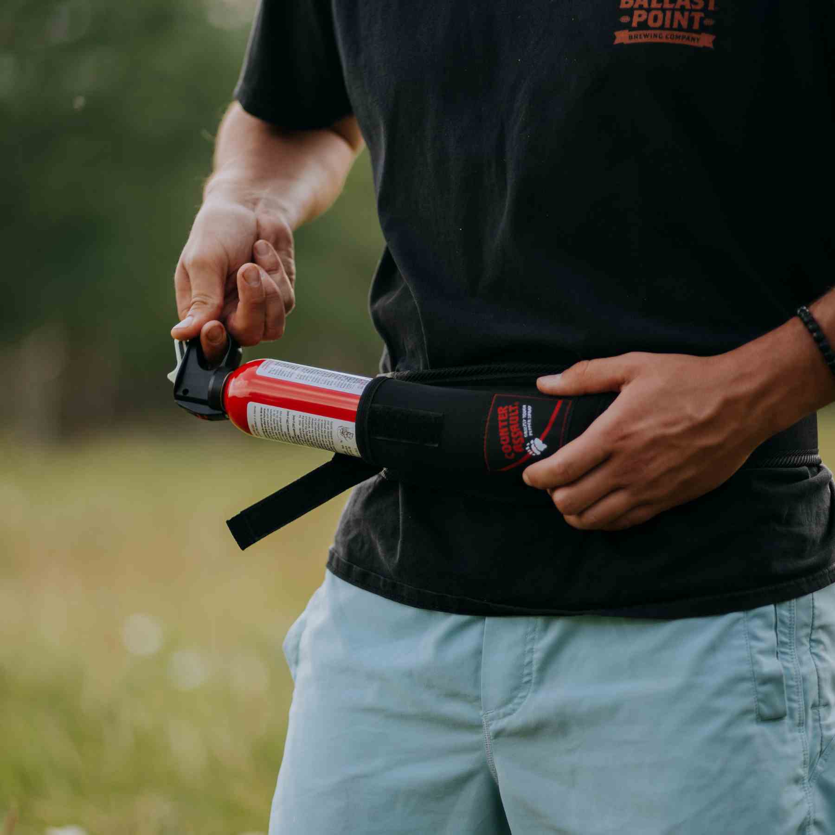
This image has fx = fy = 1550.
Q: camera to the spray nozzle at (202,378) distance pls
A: That's 116.2 centimetres.
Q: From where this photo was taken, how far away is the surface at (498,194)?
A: That's 108.0 centimetres.
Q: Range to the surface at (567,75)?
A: 103.3 centimetres, roughly.
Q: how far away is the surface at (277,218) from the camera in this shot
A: Around 127.7 centimetres.
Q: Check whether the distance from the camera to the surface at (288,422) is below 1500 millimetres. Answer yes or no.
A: yes
